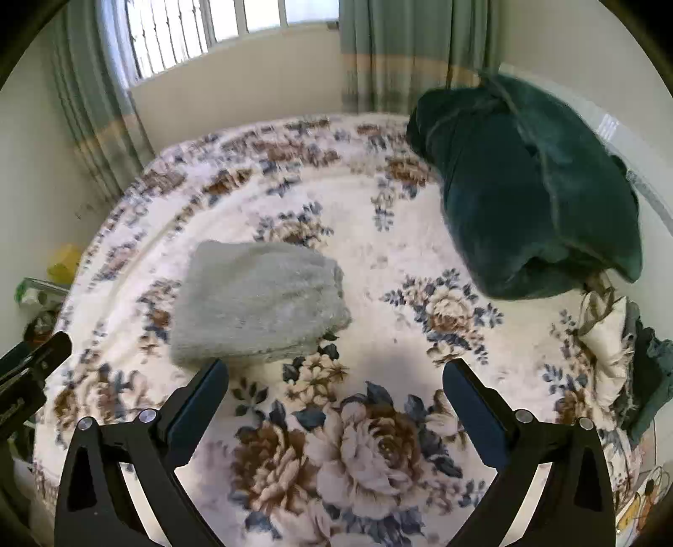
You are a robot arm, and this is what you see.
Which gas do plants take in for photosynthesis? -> Carbon dioxide
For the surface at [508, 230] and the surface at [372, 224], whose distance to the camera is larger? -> the surface at [372, 224]
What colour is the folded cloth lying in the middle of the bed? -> The folded cloth is light grey.
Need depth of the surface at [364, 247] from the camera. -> 17.9 in
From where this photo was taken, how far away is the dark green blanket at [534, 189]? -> 11.9 in
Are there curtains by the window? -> Yes, there are.
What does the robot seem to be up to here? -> It looks like it's folding or tidying bedding on a bed.
